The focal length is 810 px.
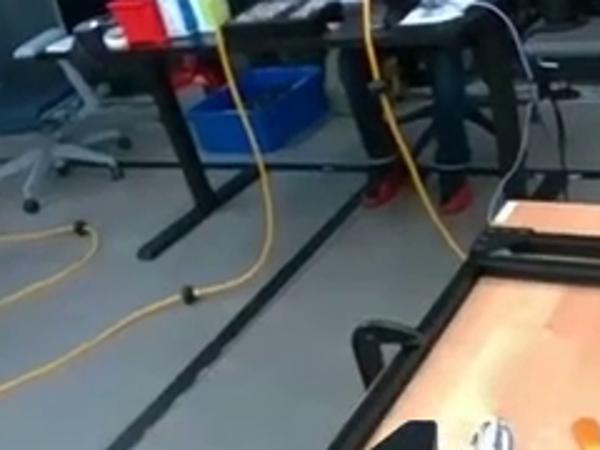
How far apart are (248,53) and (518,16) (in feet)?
2.59

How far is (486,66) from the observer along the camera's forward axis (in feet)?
7.70

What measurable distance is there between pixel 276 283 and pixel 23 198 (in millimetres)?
1702

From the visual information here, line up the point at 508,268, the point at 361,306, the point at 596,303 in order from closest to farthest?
the point at 596,303 < the point at 508,268 < the point at 361,306

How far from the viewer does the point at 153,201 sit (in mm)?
3681

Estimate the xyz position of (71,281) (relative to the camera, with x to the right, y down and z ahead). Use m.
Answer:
(-0.828, 0.219, 3.197)

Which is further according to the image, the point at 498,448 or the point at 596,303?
the point at 596,303

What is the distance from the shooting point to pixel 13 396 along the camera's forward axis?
2621 millimetres

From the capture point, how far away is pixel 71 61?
2896mm

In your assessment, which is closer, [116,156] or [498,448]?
[498,448]

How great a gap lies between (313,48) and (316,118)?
5.242 feet

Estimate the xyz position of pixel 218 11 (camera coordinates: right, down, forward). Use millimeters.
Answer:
(-220, -617, 2530)

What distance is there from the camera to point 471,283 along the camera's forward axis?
35.31 inches

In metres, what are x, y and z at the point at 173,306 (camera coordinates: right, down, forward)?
(-0.412, 0.279, 2.836)

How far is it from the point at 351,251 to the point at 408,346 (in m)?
2.02

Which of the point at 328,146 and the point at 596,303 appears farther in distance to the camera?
the point at 328,146

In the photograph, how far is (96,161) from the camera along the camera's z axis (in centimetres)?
407.9

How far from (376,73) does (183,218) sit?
1378 millimetres

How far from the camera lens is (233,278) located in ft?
9.46

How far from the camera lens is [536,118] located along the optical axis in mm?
2760

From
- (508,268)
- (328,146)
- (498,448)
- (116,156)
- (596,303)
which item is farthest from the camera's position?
(116,156)

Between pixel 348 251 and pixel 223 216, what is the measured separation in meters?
0.72

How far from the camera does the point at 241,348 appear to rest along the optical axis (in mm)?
2486
